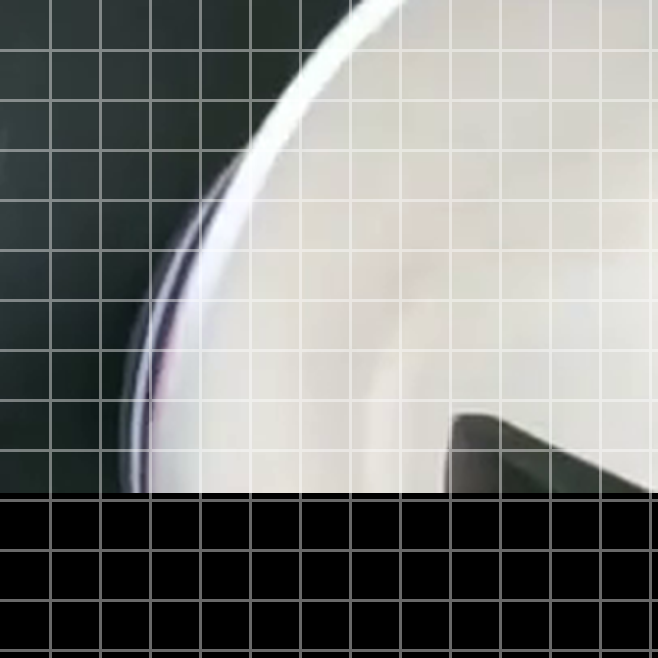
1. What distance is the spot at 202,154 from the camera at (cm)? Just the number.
27.0
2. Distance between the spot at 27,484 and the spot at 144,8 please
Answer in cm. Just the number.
12.5
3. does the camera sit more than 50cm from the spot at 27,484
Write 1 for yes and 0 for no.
0
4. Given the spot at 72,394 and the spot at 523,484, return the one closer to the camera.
spot at 523,484
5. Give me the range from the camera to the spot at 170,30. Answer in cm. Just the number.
27.1
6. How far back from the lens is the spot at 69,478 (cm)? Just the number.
25.3
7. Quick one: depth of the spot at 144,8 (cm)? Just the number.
27.0
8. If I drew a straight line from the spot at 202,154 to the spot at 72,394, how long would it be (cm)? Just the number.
7.0
